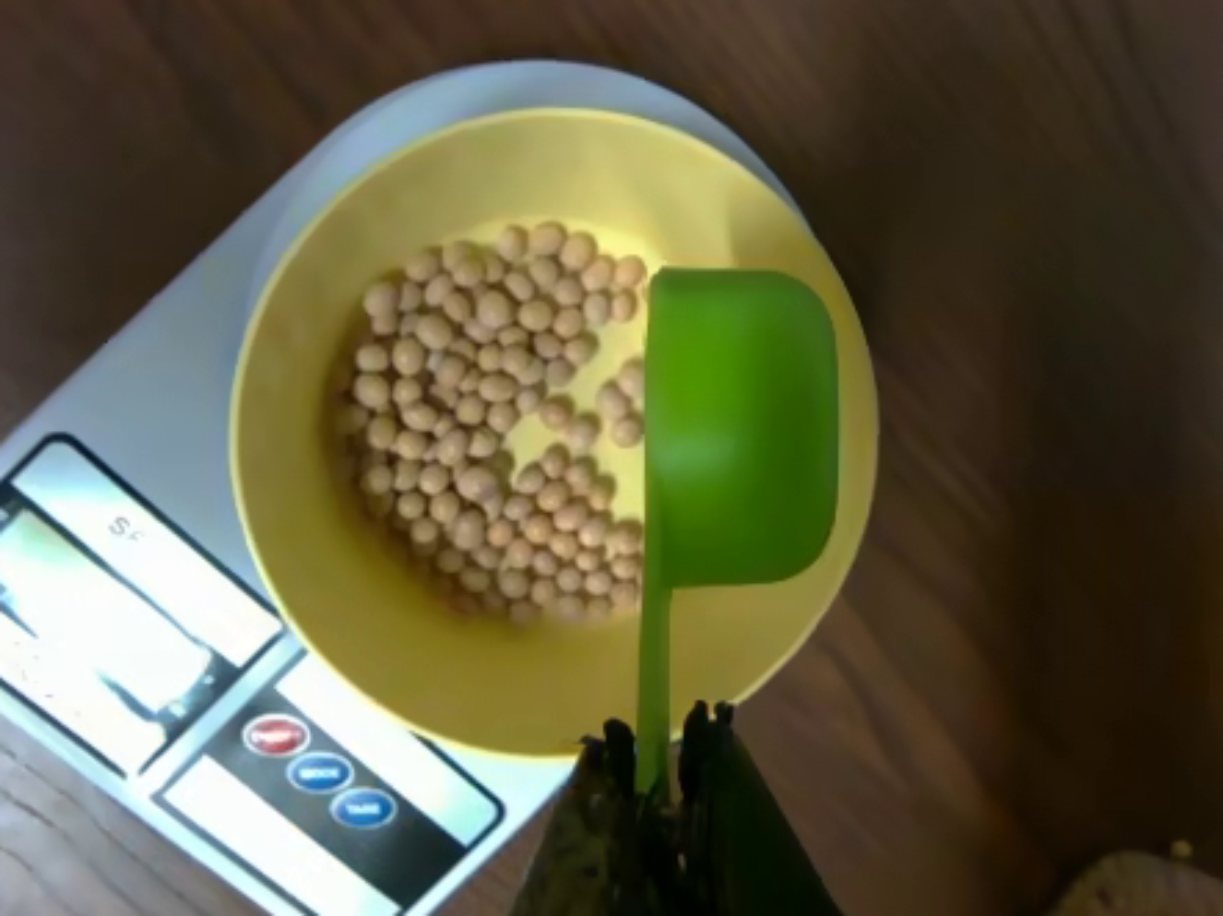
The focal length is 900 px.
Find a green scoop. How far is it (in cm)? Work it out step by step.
Location: (734, 422)
Edge pixels: (645, 532), (828, 536)
Size in the image = √((828 - 645)² + (536 - 532)²) = 183 px
True size ≈ 2.3 cm
Distance = focal length × true size / size in the image = 900 × 2.3 / 183 = 11.3 cm
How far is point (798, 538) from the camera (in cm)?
10.9
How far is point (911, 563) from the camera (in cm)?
27.9
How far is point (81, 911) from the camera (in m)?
0.227
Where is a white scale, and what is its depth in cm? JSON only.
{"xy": [89, 532], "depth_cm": 20.0}
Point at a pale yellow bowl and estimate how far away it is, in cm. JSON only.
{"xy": [272, 518], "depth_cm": 15.5}
